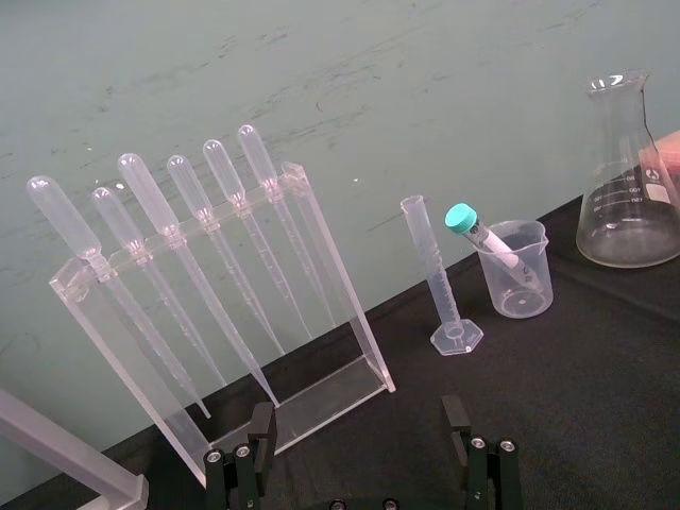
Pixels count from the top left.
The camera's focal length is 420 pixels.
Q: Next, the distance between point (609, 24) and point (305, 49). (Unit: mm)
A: about 508 millimetres
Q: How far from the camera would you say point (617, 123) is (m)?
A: about 0.303 metres
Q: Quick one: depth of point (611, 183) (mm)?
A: about 318 millimetres
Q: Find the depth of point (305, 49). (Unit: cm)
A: about 55.4 centimetres
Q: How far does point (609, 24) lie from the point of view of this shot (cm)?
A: about 67.8 centimetres
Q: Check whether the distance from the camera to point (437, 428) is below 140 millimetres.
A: no
